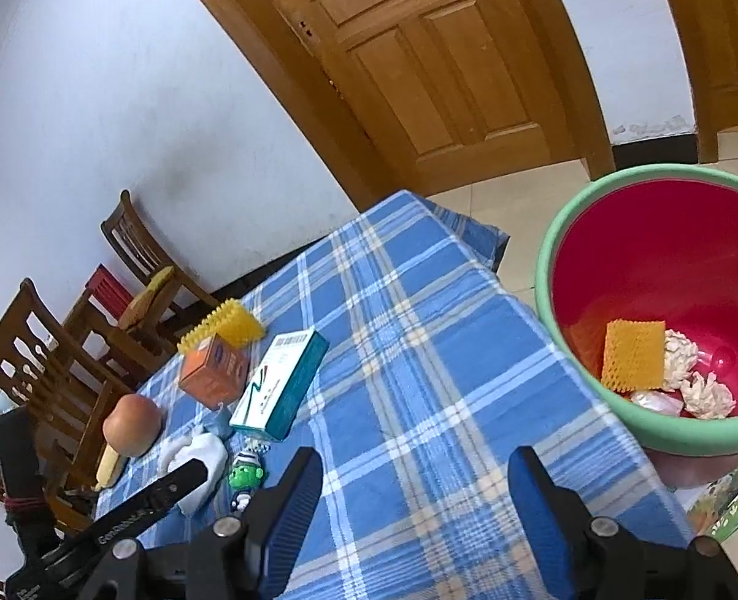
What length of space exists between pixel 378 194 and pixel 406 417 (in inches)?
53.76

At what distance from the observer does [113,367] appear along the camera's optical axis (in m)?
2.00

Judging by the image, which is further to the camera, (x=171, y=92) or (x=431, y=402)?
(x=171, y=92)

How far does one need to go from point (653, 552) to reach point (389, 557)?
0.428 feet

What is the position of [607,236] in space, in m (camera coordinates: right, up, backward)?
(0.208, 0.064, -0.284)

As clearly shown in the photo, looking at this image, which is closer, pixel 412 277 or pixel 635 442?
pixel 635 442

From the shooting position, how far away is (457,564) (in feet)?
0.43

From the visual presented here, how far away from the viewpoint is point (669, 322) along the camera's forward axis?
1.086 feet

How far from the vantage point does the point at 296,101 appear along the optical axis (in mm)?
1190

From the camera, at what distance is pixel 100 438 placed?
90.1 centimetres

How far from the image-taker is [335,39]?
1.21 metres

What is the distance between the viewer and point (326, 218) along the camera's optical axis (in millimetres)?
1560

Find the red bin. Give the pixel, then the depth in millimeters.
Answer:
(695, 307), 303 millimeters

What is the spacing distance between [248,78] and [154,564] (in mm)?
1447

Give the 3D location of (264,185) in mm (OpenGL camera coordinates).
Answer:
(-439, 485, -1490)

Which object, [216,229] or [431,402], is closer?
[431,402]

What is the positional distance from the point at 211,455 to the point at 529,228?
1.15 m

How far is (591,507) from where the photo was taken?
0.380 feet
